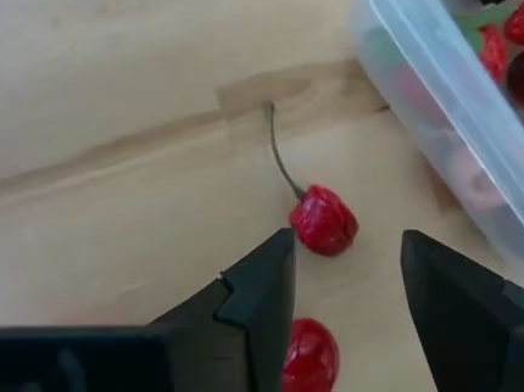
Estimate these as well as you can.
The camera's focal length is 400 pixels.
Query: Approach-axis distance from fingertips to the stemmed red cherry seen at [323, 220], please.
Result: About 2.1 centimeters.
